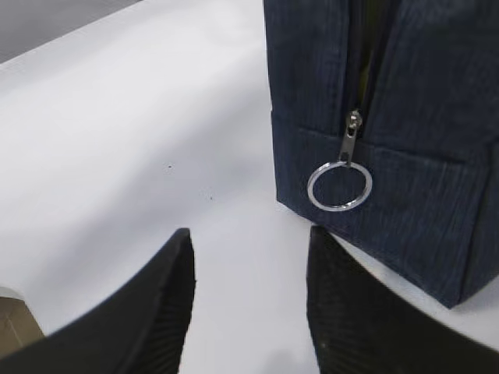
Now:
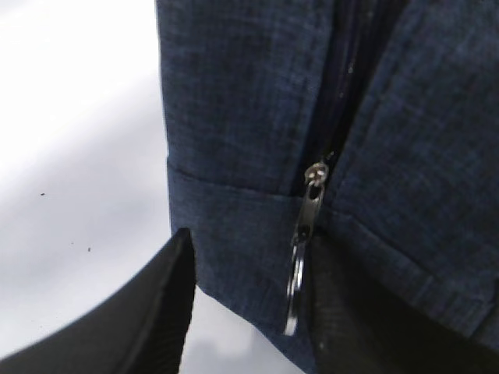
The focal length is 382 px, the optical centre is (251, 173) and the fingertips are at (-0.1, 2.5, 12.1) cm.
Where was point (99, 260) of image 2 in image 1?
[218, 204]
